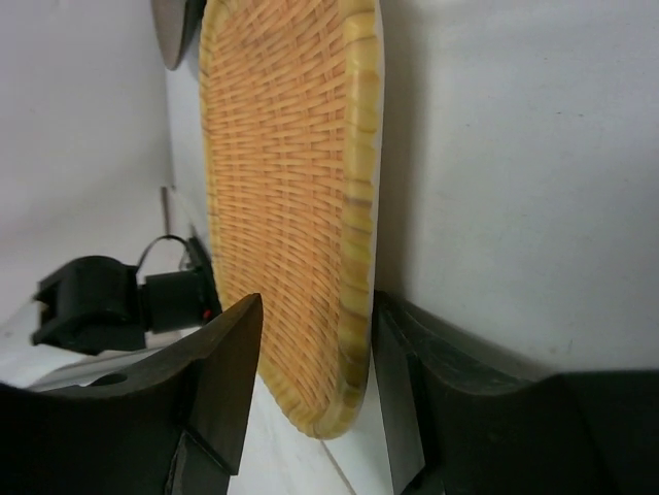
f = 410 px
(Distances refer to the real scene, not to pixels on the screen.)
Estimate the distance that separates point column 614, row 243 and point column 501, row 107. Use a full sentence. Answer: Going straight from point column 614, row 243 to point column 501, row 107 covers 4.0 centimeters.
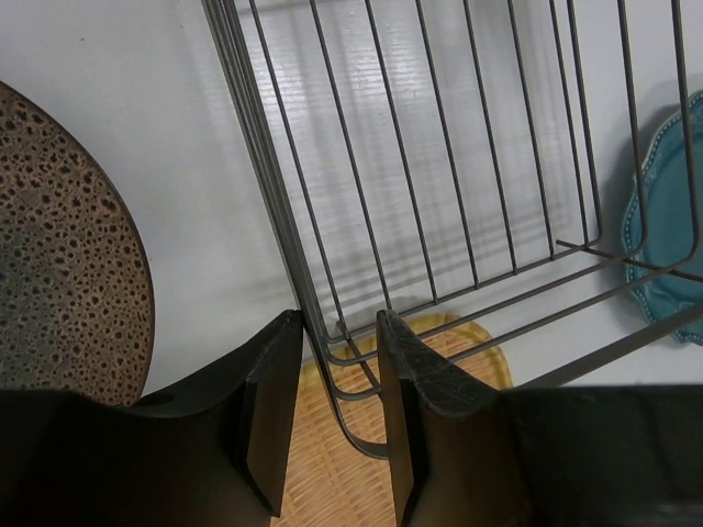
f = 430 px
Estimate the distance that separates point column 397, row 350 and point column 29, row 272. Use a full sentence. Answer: Going straight from point column 397, row 350 to point column 29, row 272 covers 20.0 centimeters.
